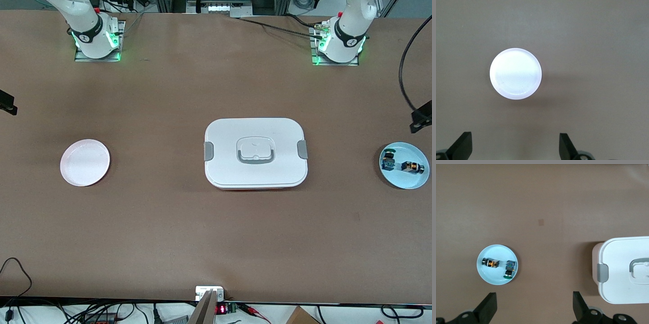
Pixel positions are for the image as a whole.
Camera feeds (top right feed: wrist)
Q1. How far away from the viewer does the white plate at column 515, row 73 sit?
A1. 54.8 cm

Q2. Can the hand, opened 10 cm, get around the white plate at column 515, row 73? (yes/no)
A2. No

